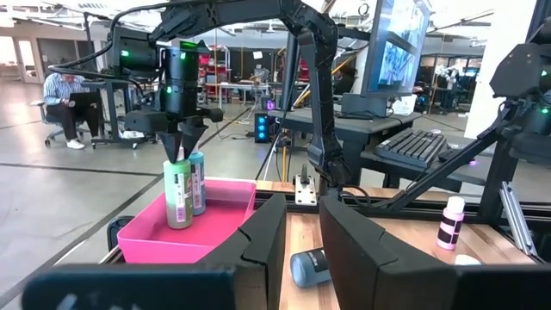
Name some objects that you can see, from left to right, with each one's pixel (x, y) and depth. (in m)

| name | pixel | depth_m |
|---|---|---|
| office chair | [46, 118] | 3.539 |
| pink plastic bin | [148, 238] | 0.507 |
| blue bottle | [310, 268] | 0.413 |
| computer monitor | [399, 27] | 0.917 |
| black keyboard | [417, 148] | 0.915 |
| white and pink bottle | [448, 234] | 0.526 |
| black computer mouse | [448, 154] | 0.851 |
| white bottle cap | [456, 204] | 0.515 |

